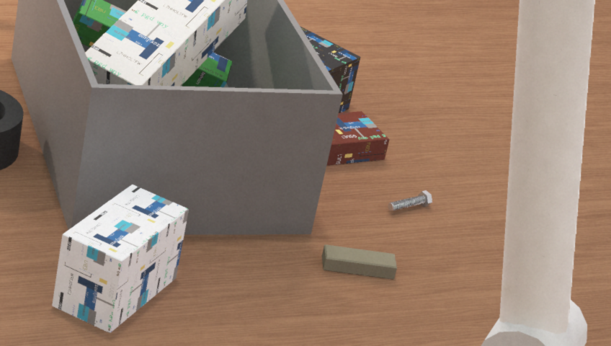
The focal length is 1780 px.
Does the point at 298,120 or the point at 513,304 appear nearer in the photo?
the point at 513,304

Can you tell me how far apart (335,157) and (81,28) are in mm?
321

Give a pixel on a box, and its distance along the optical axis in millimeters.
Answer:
(119,257), 1634 millimeters

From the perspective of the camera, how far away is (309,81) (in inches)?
74.06

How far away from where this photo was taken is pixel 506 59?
2.373 meters

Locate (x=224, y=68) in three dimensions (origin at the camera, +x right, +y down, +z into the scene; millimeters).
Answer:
(-93, -119, 2045)

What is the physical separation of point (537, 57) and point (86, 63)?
55.0 centimetres

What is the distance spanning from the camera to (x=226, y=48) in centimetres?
215.3

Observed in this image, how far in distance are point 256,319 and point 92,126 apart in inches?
9.74

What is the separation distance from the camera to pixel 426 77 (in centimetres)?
227.8

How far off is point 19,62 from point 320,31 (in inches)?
17.73

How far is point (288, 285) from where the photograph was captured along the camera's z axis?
1.801 meters

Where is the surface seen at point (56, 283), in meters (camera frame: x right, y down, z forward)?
(-0.234, 0.104, 1.677)

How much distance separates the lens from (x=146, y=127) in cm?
176.3

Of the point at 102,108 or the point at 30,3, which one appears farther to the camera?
the point at 30,3

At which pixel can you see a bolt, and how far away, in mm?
[411, 202], 1972 mm

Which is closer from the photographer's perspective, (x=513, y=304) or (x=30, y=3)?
(x=513, y=304)

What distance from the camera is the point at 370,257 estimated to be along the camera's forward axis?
184.5 centimetres

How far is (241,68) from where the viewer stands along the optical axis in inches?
82.58
